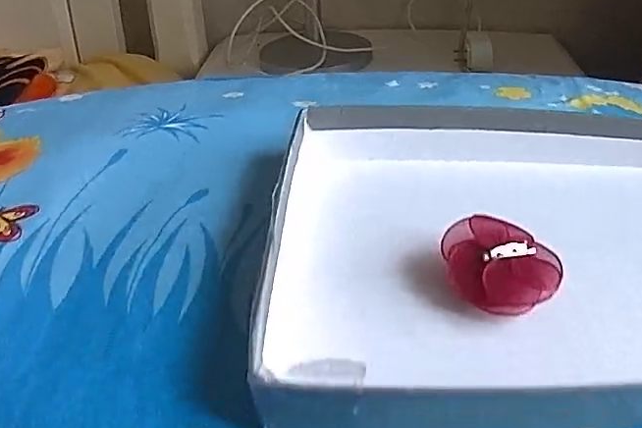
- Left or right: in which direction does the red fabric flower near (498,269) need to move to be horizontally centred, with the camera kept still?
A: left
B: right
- A: left
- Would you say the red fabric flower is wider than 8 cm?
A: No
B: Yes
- A: No
